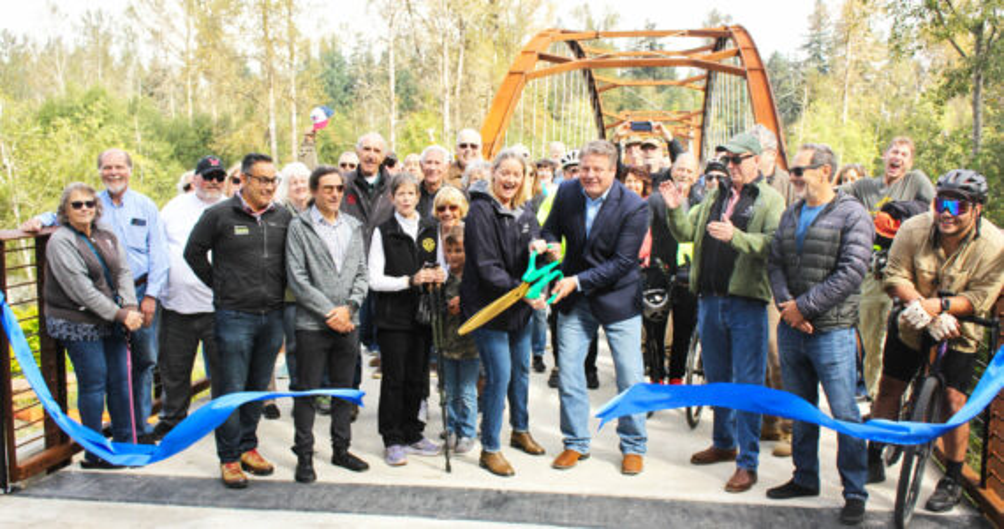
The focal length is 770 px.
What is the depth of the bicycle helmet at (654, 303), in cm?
546.9
